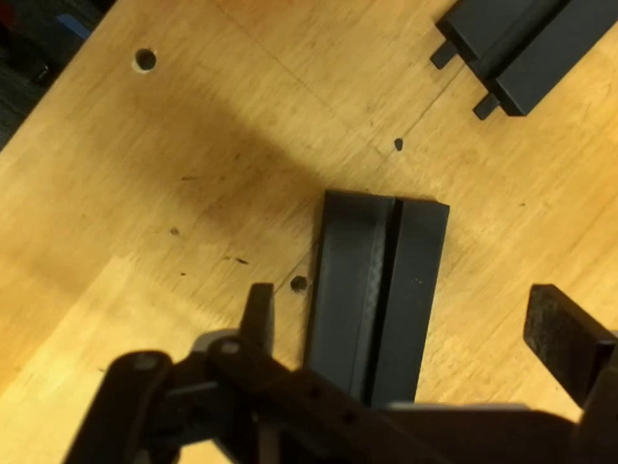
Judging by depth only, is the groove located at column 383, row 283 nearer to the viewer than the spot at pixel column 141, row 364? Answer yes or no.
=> no
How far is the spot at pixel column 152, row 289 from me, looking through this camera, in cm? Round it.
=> Approximately 24 cm.
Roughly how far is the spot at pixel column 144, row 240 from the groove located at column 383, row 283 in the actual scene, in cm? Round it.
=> Best guess: 13 cm.
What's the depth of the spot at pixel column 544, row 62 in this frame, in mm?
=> Somewhere near 235 mm.
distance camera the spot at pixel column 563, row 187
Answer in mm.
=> That's 268 mm.
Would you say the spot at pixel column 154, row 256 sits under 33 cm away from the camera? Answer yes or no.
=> yes
